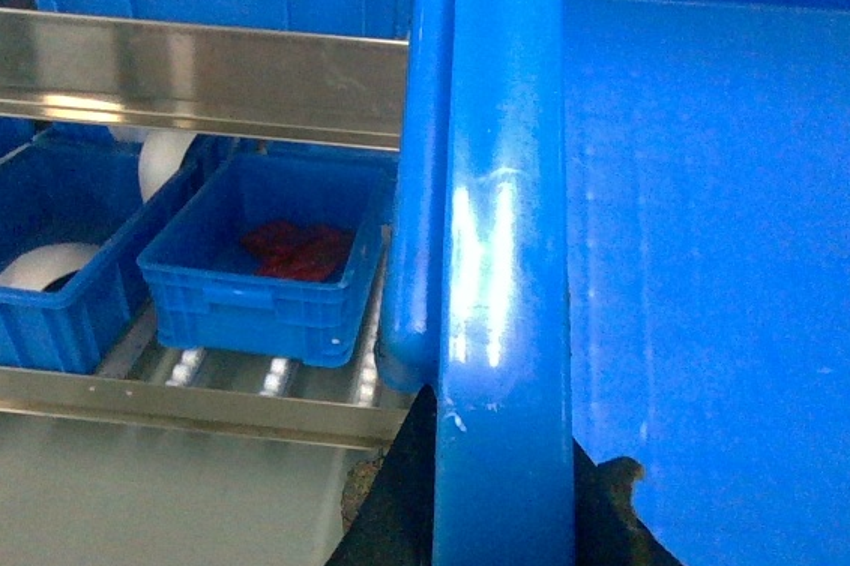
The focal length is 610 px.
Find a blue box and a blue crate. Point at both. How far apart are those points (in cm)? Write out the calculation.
Blue box: at (65, 322), depth ~ 82.1 cm
Blue crate: at (212, 305), depth ~ 86.9 cm
Gap in the image plane ~ 18.7 cm
Depth gap = 86.9 - 82.1 = 4.8 cm
Total distance = sqrt(gap in the image plane**2 + depth gap**2) = sqrt(18.7**2 + 4.8**2) = 19.3 cm
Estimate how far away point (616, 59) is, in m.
0.262
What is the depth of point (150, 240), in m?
0.923
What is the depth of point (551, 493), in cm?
6.6
